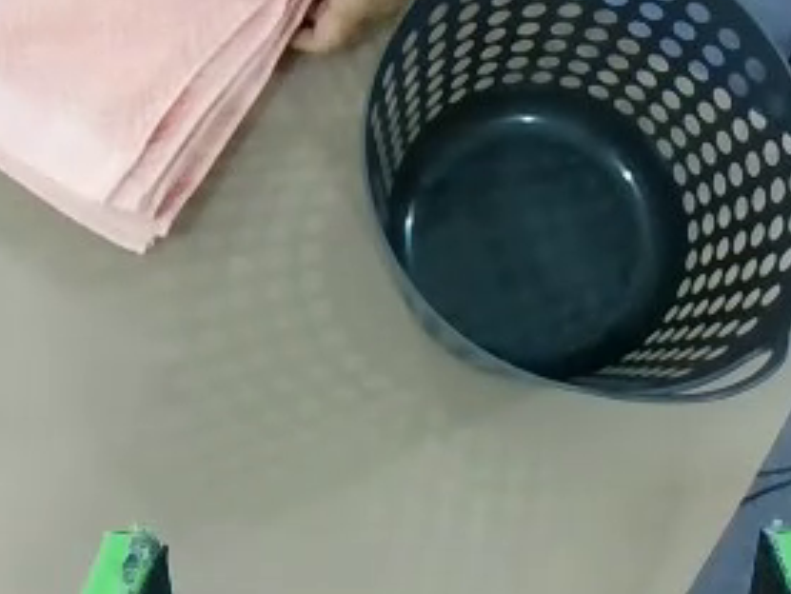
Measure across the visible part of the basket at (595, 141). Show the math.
True span ~ 26.1 cm
Opposite edges: (412, 7), (783, 354)
Apparent span = sqrt((783 - 412)**2 + (354 - 7)**2) = 508 px
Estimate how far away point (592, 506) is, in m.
0.679
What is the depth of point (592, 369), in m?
0.689
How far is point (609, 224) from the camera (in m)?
0.710
